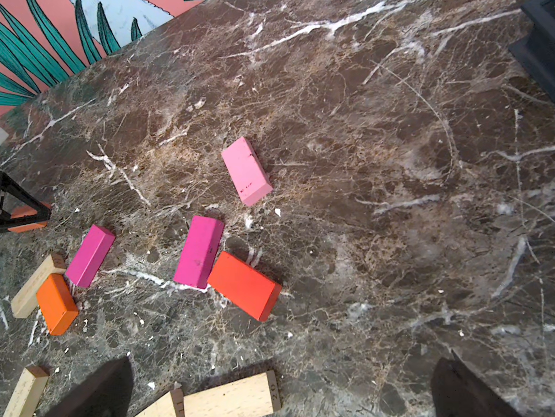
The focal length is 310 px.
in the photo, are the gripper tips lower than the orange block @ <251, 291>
Yes.
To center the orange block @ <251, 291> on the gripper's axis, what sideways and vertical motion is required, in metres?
The in-plane displacement from the gripper axis to the orange block @ <251, 291> amounts to 0.024 metres left and 0.086 metres down.
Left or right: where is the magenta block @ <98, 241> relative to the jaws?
Relative to the gripper, the magenta block @ <98, 241> is on the left.
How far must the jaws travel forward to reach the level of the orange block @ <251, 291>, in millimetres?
Projected onto the approach axis, the distance from the fingertips to the orange block @ <251, 291> comes to 129 millimetres.
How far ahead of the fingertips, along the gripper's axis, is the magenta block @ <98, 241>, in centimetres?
To be level with the magenta block @ <98, 241>, the gripper must still advance 22.5 centimetres.
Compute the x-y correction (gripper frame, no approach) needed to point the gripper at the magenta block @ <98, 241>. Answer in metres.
The in-plane displacement from the gripper axis to the magenta block @ <98, 241> amounts to 0.205 metres left and 0.106 metres down.
